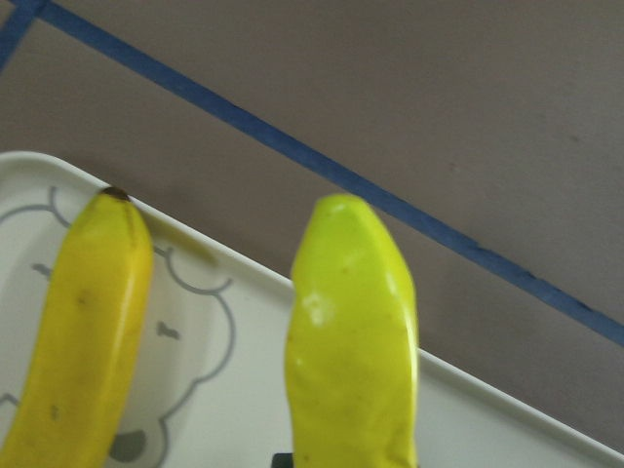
Guess how far the curved greenish-yellow banana near (352, 331) is from the lens. Measure in mm. Digits only.
105
Guess how far the yellow banana near (78, 331) is from the lens. Measure in mm. Digits only.
155
Guess how far pixel (334, 253) is from the lens. Measure in mm. Digits only.
117
Guess how far pixel (86, 299) is from the lens. Measure in mm. Digits only.
157
Guess how far pixel (171, 15) is from the lens. Measure in mm. Digits only.
212
Guess how far pixel (162, 193) is from the lens. Measure in mm. Digits only.
204
How far away does pixel (430, 177) sit from the point where this was shot (mm)? Digits only.
224
What's the spatial distance between the yellow banana near (78, 331) and the curved greenish-yellow banana near (352, 331) (mm)? Digits only.
103
